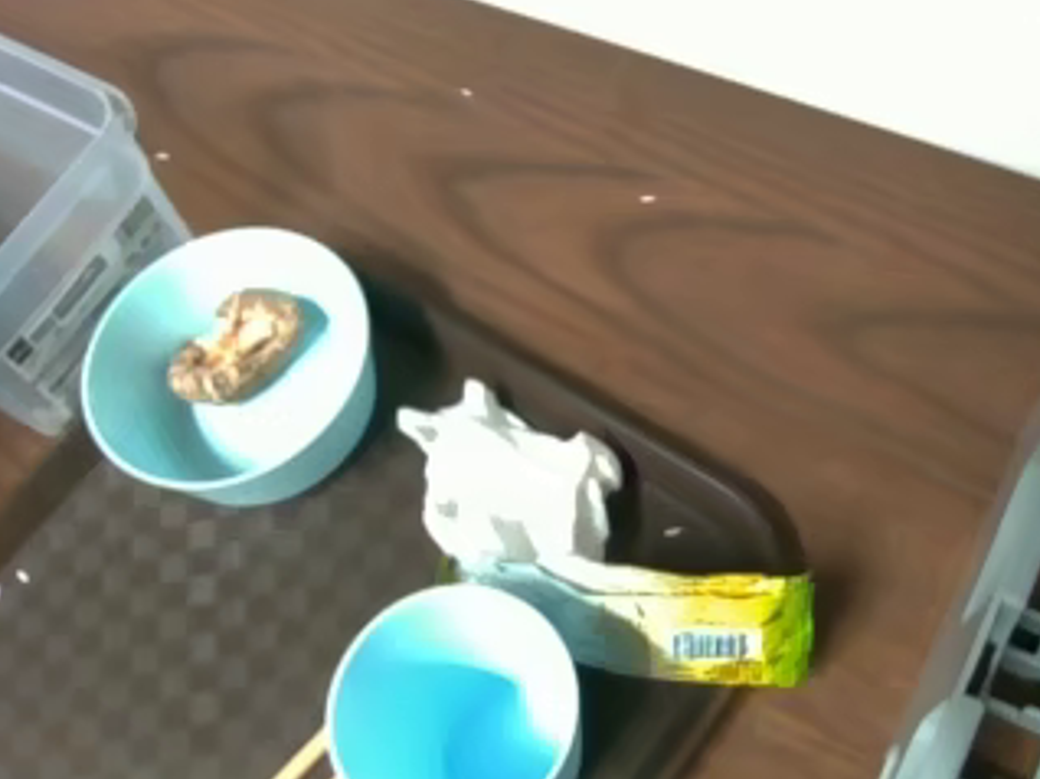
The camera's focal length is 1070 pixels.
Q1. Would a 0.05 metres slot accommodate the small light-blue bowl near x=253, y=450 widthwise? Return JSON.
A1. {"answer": false}

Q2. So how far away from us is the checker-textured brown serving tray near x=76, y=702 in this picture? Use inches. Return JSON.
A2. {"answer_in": 16.7}

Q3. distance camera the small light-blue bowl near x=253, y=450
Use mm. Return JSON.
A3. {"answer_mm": 457}

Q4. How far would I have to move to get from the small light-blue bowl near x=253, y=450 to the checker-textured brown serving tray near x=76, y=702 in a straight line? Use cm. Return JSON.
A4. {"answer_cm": 12.5}

